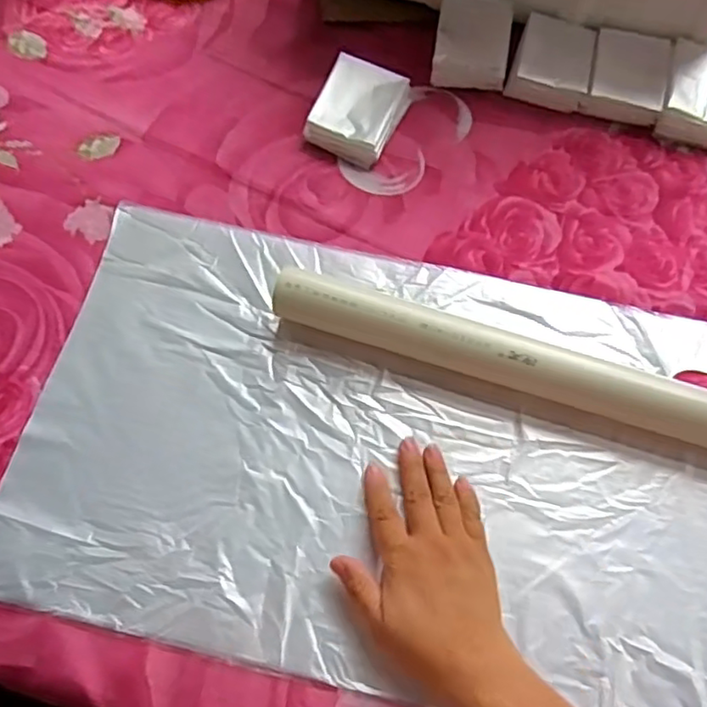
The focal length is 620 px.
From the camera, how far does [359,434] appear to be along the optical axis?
44.7 cm

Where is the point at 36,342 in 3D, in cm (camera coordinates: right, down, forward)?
(-23.9, -0.7, 49.1)

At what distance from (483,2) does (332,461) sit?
436 millimetres

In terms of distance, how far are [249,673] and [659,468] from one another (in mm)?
310

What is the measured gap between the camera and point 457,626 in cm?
34.7

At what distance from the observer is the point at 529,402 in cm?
44.3

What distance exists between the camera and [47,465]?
44.8 cm

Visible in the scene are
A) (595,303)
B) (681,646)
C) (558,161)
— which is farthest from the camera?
(558,161)

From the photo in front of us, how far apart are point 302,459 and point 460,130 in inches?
12.56

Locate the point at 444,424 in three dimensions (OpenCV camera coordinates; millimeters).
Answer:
(67, 53, 447)

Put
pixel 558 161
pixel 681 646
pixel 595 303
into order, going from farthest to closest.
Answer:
1. pixel 558 161
2. pixel 595 303
3. pixel 681 646

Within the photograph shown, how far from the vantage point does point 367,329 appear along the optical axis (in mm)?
444

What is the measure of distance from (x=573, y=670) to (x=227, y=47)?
0.585 m

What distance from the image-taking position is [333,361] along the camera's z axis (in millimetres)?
471

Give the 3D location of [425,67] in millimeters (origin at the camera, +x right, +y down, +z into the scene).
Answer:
(66, -253, 567)

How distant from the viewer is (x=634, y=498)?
0.417m

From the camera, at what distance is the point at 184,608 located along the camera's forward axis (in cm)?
40.4

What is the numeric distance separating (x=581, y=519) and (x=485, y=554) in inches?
3.07

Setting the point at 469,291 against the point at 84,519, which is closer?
the point at 84,519

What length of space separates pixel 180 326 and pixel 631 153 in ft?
1.334

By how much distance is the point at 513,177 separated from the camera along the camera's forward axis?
53.1 cm

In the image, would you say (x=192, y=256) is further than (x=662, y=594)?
Yes
